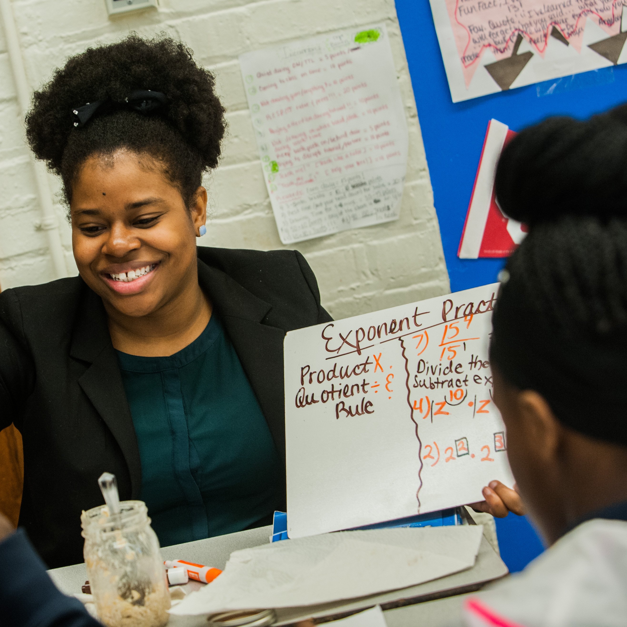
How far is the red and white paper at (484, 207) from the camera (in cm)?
243.5
